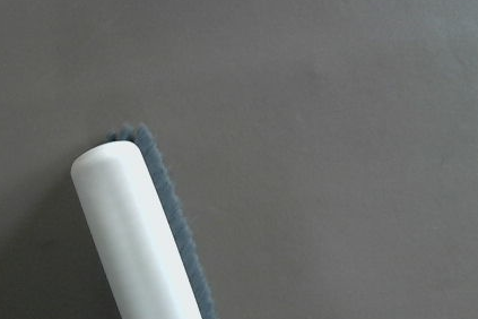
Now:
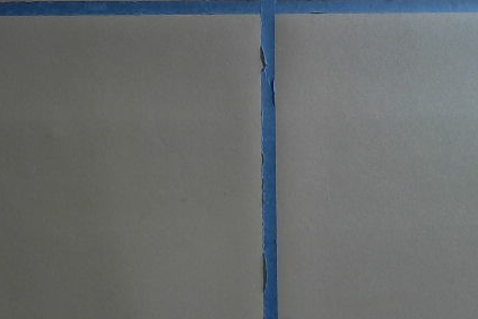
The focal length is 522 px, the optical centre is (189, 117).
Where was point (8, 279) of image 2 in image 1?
[285, 253]
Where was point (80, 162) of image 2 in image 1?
[356, 101]
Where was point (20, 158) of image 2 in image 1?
[282, 106]
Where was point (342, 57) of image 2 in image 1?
out of view
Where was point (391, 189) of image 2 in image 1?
out of view
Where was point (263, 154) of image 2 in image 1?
out of view
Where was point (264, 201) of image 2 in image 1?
out of view
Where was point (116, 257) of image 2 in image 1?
[418, 214]
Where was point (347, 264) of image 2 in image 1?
out of view
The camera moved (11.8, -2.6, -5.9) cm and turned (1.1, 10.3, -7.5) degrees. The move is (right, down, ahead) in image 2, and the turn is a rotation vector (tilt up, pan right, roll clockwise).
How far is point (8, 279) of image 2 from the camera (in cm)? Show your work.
Same point in image 1: (285, 253)
Lens distortion: small
Corrected for the turn = (285, 253) rotated by (-1.1, -10.3, 7.5) degrees = (172, 267)
Shift in x = 172 - 8 = 164 px
Pixels from centre = 172 - 189 = -17 px
Depth = (focal length * move right - pixels from centre * move ahead) / shift = (522 * 11.8 - (-17) * (-5.9)) / 164 = (6159.6 - 100.3) / 164 = 6059.3 / 164 = 36.9 cm
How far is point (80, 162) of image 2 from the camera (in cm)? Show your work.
Same point in image 1: (356, 101)
Lens distortion: small
Corrected for the turn = (356, 101) rotated by (-1.1, -10.3, 7.5) degrees = (257, 127)
Shift in x = 257 - 80 = 177 px
Pixels from centre = 257 - 189 = 68 px
Depth = (focal length * move right - pixels from centre * move ahead) / shift = (522 * 11.8 - 68 * (-5.9)) / 177 = (6159.6 - (-401.2)) / 177 = 6560.8 / 177 = 37.1 cm
